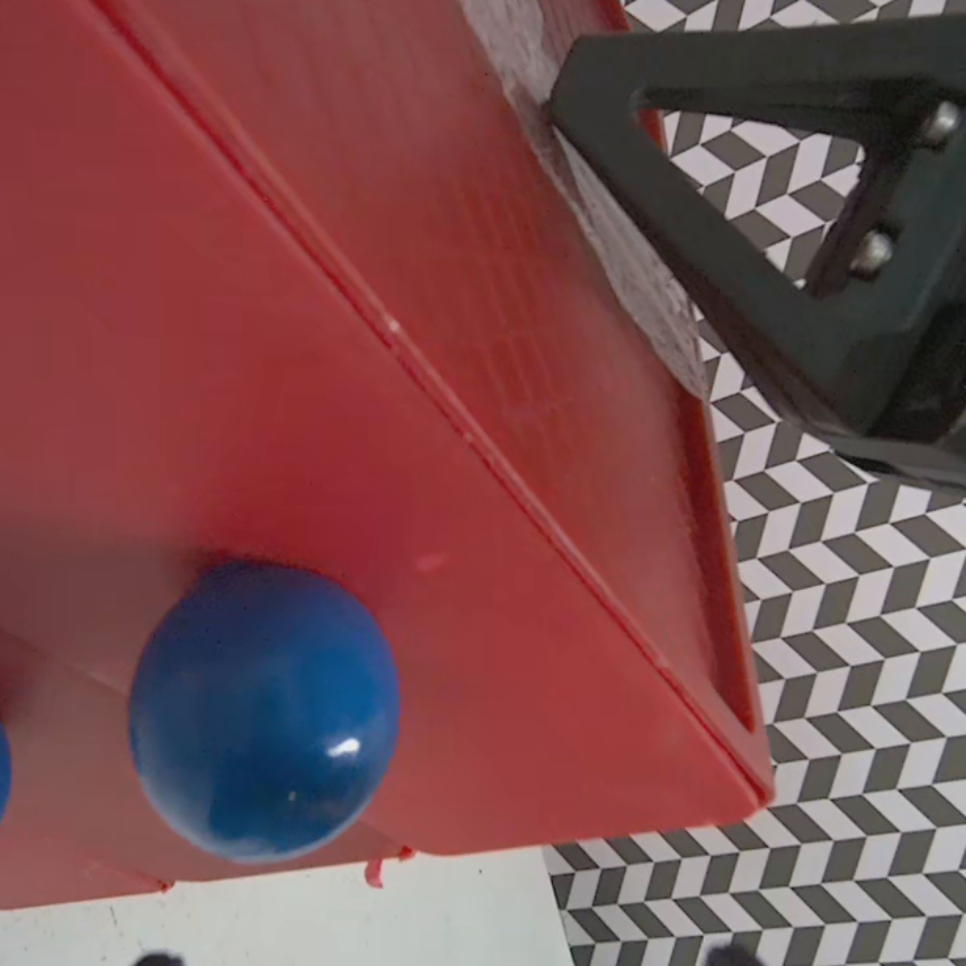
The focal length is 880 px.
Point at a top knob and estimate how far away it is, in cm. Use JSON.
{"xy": [265, 709], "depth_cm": 9.0}
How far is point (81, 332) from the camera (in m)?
0.07
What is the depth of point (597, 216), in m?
0.16
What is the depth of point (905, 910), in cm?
53.4
